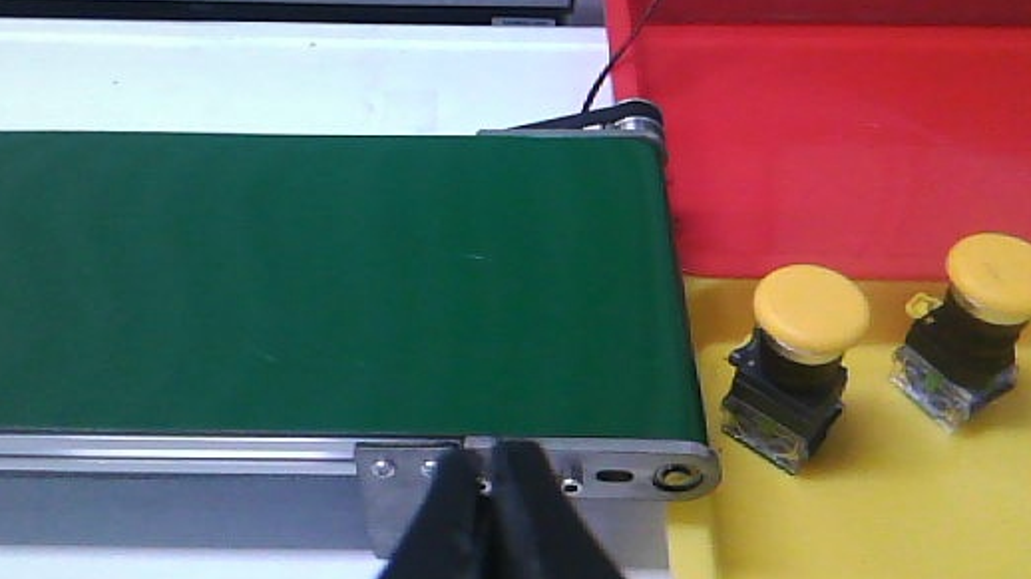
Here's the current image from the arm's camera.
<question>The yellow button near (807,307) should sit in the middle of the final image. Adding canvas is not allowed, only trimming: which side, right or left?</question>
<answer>left</answer>
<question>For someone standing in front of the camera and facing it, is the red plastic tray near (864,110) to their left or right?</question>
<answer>left</answer>
